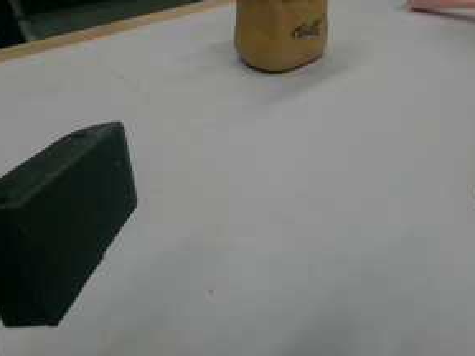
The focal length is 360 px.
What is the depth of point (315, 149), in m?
0.223
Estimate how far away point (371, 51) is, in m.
0.342
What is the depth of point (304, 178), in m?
0.202
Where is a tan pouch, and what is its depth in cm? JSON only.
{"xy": [282, 5], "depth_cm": 27.2}
